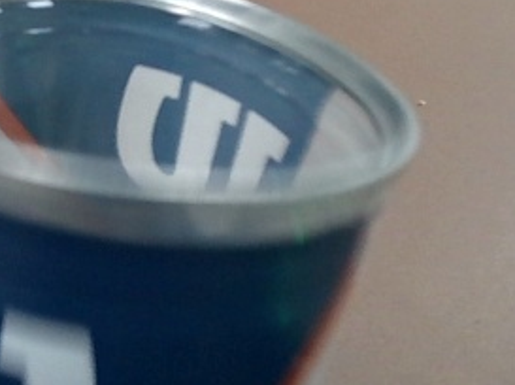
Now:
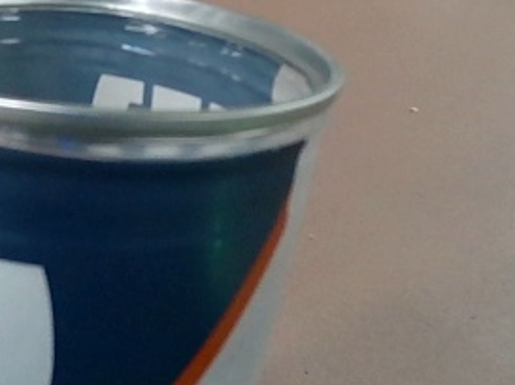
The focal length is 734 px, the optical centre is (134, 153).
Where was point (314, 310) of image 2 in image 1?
hidden
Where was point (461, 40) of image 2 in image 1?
[468, 29]
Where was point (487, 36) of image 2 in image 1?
[494, 25]
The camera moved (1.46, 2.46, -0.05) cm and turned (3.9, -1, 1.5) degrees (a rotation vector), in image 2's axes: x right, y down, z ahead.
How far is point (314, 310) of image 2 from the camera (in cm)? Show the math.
In image 1: hidden, so can't triangulate
Depth by eye: about 35.3 cm
